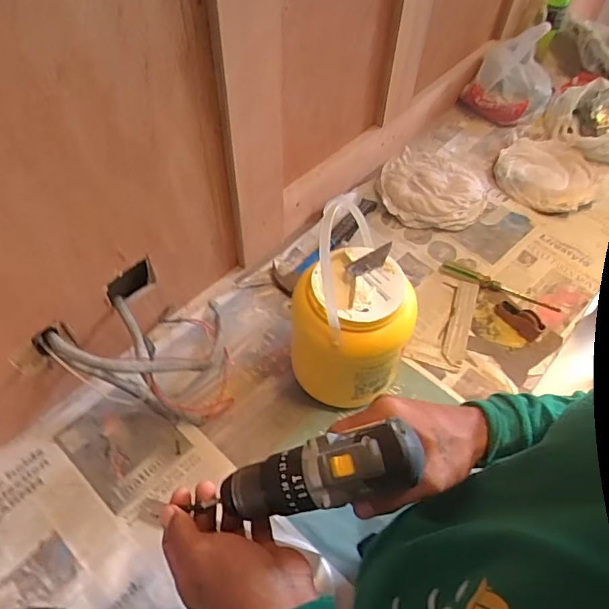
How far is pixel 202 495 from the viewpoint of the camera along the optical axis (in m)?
0.417

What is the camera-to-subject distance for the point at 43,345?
64.2 centimetres

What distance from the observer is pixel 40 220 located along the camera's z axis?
1.753 ft

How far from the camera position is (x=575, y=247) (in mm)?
842

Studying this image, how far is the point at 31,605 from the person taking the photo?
57.0 centimetres

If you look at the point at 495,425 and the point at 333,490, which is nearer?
the point at 333,490

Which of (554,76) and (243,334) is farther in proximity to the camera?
(554,76)

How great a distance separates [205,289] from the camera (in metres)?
0.842

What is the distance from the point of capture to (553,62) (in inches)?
37.93

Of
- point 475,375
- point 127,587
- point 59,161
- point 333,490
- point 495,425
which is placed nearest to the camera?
point 333,490

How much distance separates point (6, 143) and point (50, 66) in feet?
0.270

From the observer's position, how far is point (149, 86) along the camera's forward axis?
0.536 metres

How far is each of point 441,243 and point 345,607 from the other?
58.4cm

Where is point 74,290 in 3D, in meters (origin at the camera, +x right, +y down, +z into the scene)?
(-0.295, -0.019, 0.630)

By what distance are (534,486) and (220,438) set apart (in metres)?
0.484

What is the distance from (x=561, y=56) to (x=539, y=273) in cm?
47.2

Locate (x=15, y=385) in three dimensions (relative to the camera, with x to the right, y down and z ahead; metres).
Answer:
(-0.377, 0.106, 0.640)

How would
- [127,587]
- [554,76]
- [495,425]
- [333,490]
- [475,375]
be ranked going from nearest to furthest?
1. [333,490]
2. [495,425]
3. [127,587]
4. [475,375]
5. [554,76]

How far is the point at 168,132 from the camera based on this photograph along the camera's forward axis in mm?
587

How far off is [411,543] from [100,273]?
0.500 m

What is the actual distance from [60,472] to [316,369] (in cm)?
37.2

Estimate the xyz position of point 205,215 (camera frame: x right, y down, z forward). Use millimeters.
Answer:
(-152, -136, 751)
